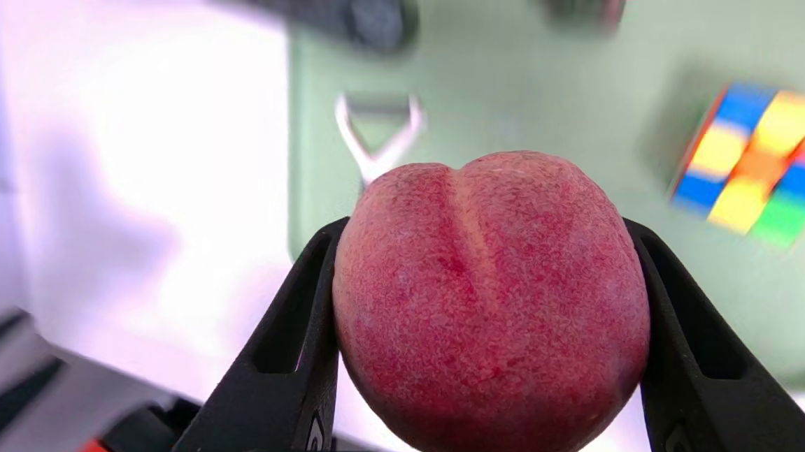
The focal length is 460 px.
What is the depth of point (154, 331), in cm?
48.3
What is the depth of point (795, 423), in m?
0.068
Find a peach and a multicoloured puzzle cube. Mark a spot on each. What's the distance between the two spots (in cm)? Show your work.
Peach: at (491, 299), depth ≈ 7.8 cm
Multicoloured puzzle cube: at (777, 138), depth ≈ 19.7 cm
Difference across the image ≈ 15.0 cm
Depth difference = 19.7 - 7.8 = 11.9 cm
Distance = √(difference across the image² + depth difference²) = √(15.0² + 11.9²) = 19.1 cm
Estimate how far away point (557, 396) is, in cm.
7.6
